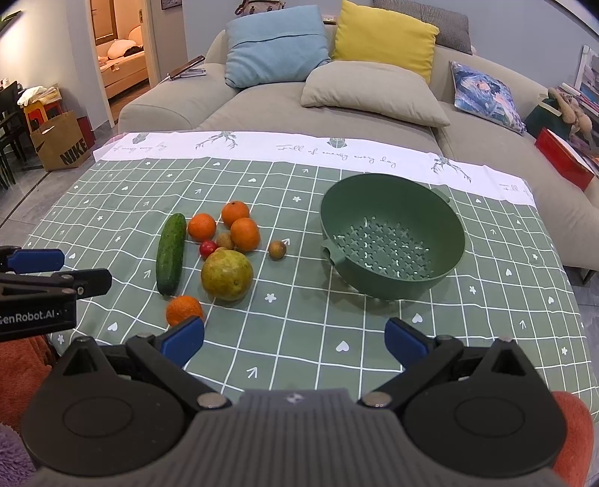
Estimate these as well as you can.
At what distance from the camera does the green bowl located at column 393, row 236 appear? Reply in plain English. From where the picture was taken, the green bowl located at column 393, row 236 is about 427 mm away.
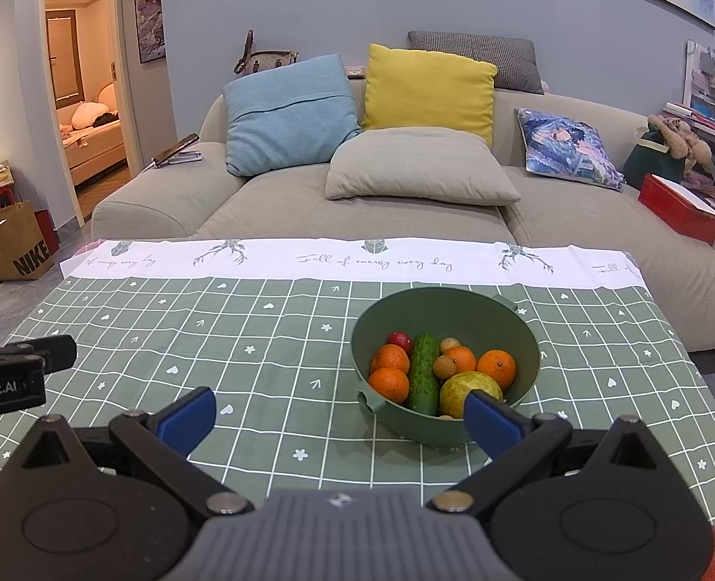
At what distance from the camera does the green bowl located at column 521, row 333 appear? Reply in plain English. From where the picture was taken, the green bowl located at column 521, row 333 is about 396 mm away.
